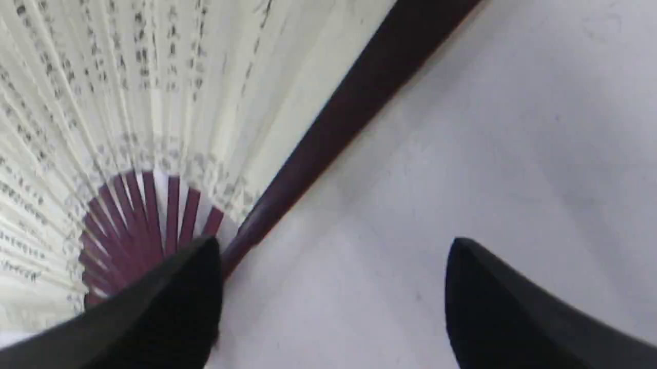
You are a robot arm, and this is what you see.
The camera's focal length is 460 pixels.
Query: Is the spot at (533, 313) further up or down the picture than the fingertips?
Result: down
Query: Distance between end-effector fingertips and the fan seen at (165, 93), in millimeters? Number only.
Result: 183
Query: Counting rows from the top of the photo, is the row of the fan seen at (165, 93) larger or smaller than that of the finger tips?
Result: smaller
